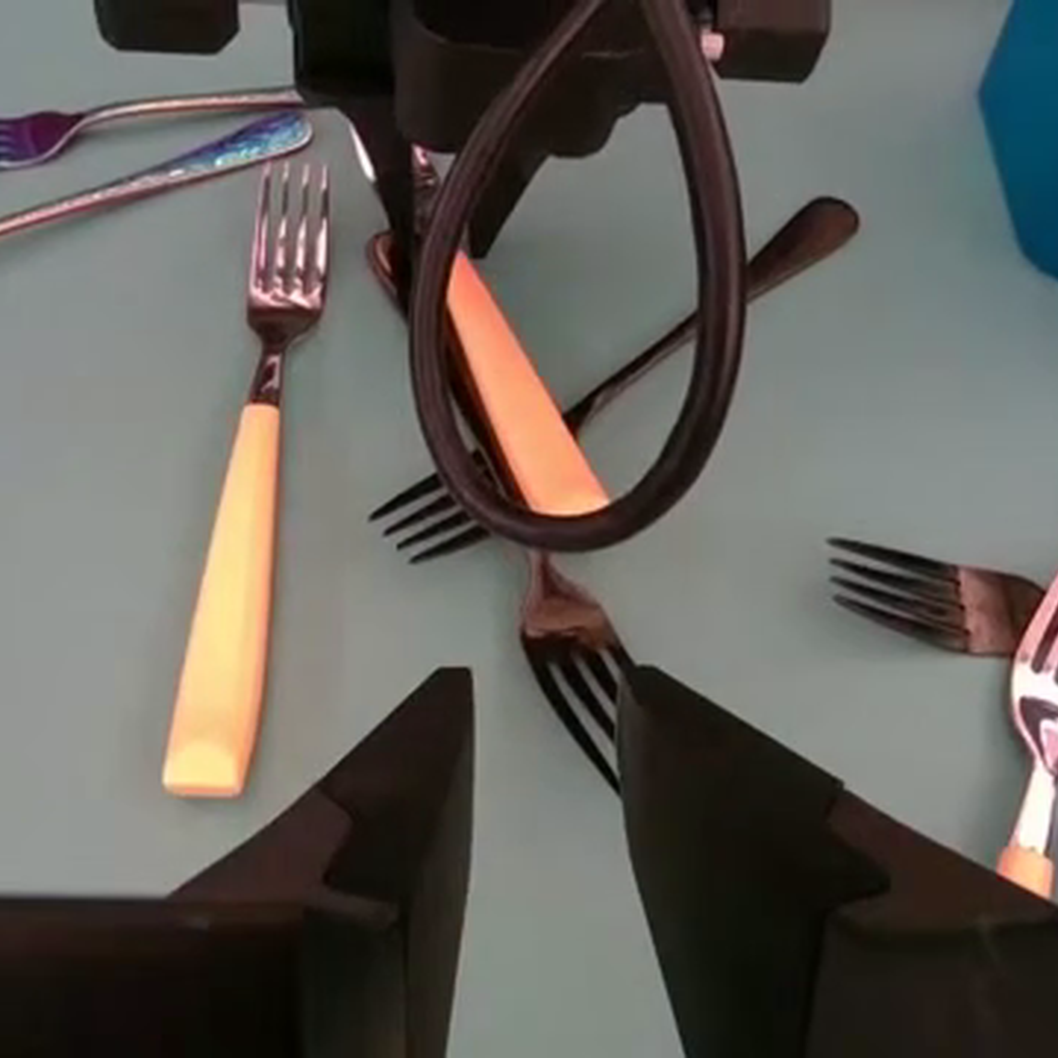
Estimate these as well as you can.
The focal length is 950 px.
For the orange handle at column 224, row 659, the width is nineteen millimetres.
